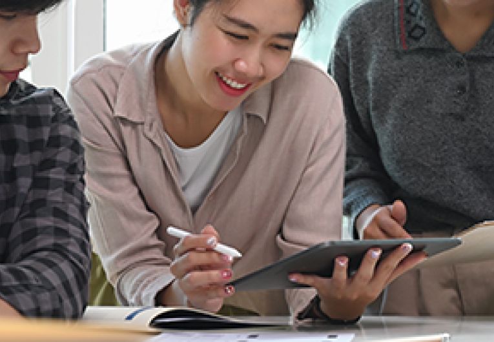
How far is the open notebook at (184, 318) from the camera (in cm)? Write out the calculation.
Edge pixels: (82, 318), (283, 323)
Real size ~ 24.0 cm
Size in pixels = sqrt((283 - 82)**2 + (323 - 318)**2) = 201 px
Focal length ~ 1590 px
Distance = focal length * real size / size in pixels = 1590 * 24.0 / 201 = 189.9 cm
